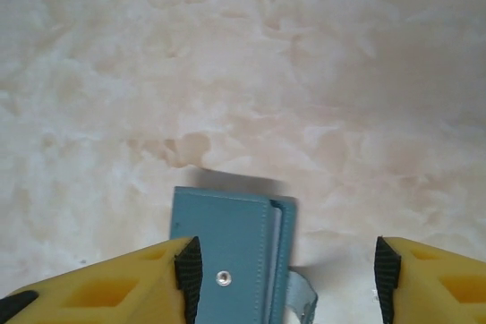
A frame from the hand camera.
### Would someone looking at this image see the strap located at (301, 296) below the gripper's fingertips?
Yes.

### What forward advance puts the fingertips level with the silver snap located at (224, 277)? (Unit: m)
0.084 metres.

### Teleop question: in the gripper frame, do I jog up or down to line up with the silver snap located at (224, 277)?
Down.

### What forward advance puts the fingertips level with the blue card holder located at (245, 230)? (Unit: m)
0.095 metres.

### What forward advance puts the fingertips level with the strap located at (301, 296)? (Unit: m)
0.077 metres.

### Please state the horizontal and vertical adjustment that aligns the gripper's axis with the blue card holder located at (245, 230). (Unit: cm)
2.5 centimetres to the left, then 8.0 centimetres down.

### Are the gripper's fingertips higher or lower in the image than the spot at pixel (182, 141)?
Lower.

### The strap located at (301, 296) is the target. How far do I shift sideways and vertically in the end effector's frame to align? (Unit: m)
0.009 metres to the right, then 0.116 metres down.

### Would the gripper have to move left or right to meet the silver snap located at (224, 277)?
Left.

